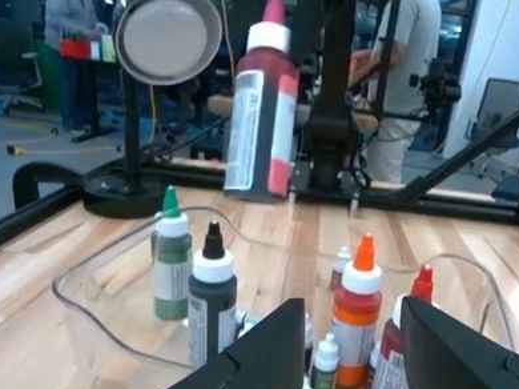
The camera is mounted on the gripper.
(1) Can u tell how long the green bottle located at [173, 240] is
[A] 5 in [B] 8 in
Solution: A
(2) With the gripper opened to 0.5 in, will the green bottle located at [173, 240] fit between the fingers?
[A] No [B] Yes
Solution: A
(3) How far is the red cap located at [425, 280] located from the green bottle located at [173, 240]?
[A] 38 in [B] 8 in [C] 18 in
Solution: B
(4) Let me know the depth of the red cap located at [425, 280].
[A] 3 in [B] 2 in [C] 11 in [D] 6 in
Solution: C
